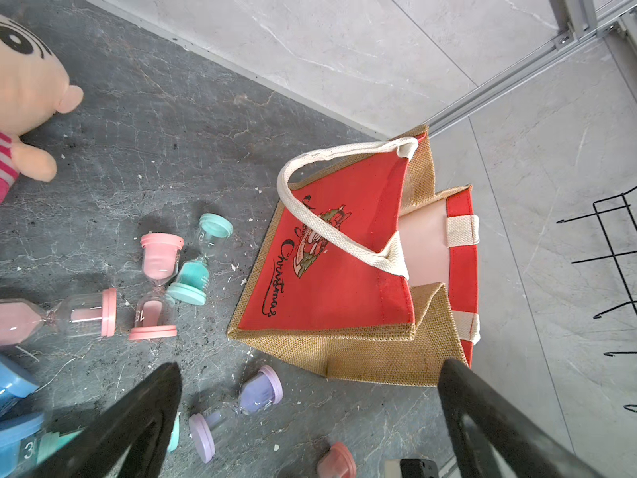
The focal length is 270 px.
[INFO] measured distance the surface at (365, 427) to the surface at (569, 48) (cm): 78.9
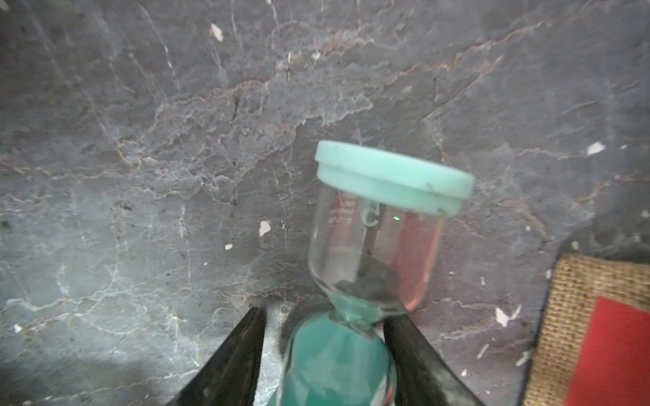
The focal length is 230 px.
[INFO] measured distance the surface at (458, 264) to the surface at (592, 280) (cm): 5.1
